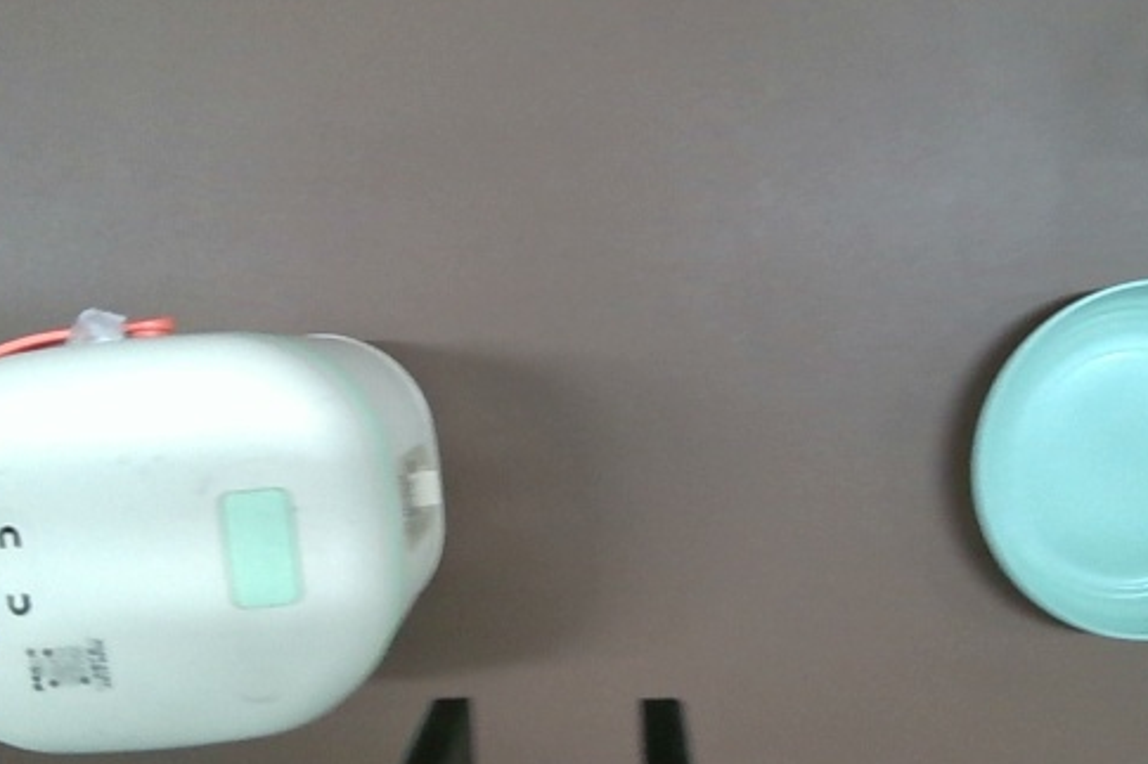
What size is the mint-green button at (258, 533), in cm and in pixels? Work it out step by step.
True size ≈ 4.4 cm
Edge pixels: (254, 491), (267, 606)
Size in pixels = √((267 − 254)² + (606 − 491)²) = 116 px
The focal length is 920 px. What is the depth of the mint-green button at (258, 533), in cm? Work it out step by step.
Distance from the camera = focal length × true size / size in pixels = 920 × 4.4 / 116 = 34.9 cm
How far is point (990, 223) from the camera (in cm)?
50.1
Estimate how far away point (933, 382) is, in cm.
51.0
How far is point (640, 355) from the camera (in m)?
0.510
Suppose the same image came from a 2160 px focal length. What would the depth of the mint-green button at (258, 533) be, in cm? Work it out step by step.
Distance from the camera = focal length × true size / size in pixels = 2160 × 4.4 / 116 = 81.9 cm
